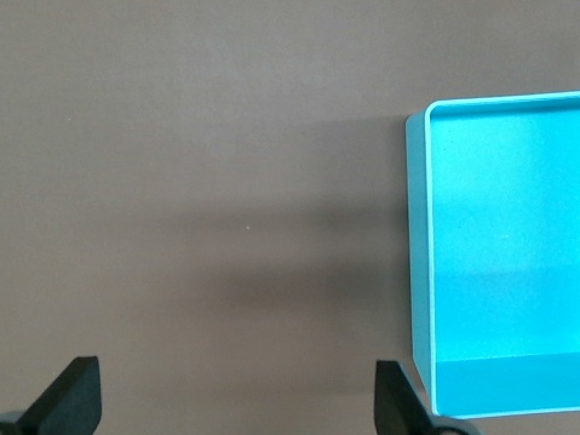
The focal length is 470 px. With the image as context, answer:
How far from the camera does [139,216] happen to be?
21.43 inches

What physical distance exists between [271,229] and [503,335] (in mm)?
309

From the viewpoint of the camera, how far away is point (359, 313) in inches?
22.56

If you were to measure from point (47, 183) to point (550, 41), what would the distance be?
0.596 meters

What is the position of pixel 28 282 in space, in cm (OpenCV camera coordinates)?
(-31.6, 7.9, 55.5)

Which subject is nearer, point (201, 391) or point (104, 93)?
point (104, 93)

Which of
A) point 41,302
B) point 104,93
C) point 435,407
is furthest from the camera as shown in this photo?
point 41,302

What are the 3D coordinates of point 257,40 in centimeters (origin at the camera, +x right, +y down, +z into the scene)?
(-3.7, -19.7, 51.4)

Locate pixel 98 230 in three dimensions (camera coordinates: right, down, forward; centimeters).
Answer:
(-22.6, 1.6, 54.6)

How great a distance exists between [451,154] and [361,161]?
4.04 inches

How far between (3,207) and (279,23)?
15.19 inches

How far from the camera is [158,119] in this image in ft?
1.725

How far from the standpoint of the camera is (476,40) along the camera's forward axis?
52.2cm

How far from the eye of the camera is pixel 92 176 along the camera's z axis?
534 millimetres

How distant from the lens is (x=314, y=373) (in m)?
0.585

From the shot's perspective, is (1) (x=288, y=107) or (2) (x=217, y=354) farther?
(2) (x=217, y=354)

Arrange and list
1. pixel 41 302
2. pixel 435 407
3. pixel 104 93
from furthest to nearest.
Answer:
1. pixel 41 302
2. pixel 104 93
3. pixel 435 407

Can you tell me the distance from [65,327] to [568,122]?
0.640 meters

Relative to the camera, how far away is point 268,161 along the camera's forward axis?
0.538 m

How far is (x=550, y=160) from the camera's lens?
545 millimetres

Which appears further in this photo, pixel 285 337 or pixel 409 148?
pixel 285 337

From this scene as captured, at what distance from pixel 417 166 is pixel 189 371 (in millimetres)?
364

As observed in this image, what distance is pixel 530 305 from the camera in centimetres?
57.6
